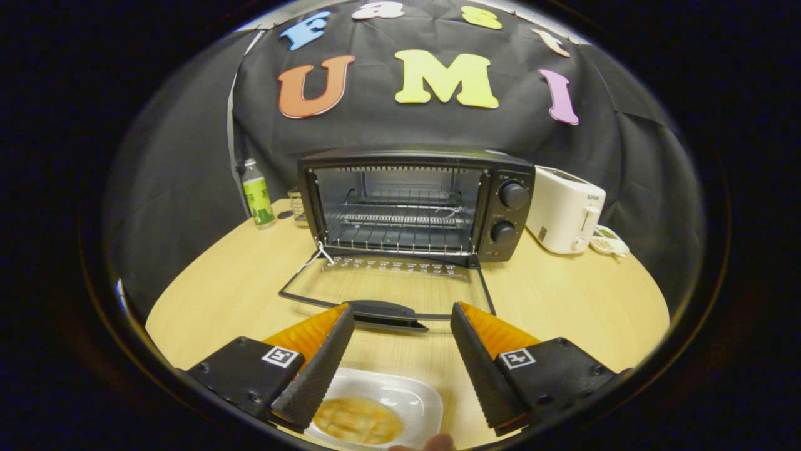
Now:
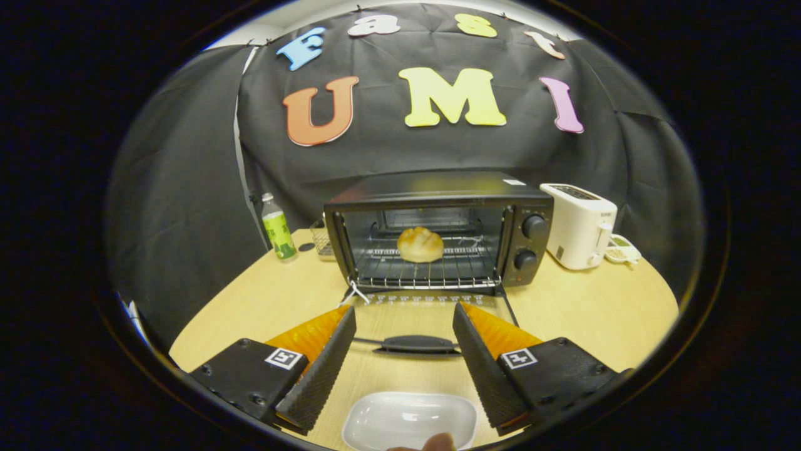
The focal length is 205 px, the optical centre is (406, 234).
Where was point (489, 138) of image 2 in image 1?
[479, 120]
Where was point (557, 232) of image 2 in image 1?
[539, 211]
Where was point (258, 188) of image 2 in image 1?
[245, 158]
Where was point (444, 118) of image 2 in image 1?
[435, 97]
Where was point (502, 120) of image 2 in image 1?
[494, 103]
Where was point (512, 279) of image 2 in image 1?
[489, 252]
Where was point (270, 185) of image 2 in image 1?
[257, 156]
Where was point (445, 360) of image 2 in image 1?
[408, 331]
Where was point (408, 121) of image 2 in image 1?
[398, 97]
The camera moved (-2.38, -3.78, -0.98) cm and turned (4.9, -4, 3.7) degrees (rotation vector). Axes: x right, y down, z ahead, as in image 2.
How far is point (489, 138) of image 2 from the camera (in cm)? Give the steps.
In image 1: (479, 120)
Lens distortion: too large to triangulate
Depth by eye ≈ 57.3 cm
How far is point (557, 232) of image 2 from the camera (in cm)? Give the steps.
In image 1: (539, 211)
Lens distortion: too large to triangulate
Depth by eye ≈ 36.4 cm
